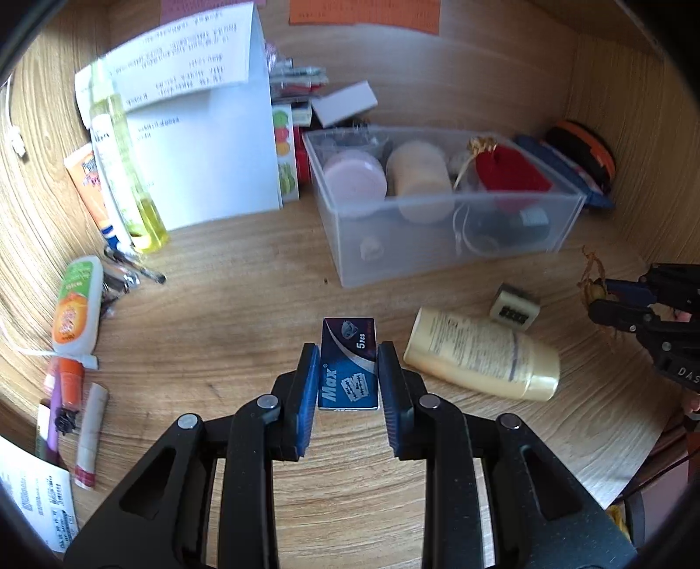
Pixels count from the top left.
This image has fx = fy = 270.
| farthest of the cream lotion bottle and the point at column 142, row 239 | the point at column 142, row 239 |
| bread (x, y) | not in view |
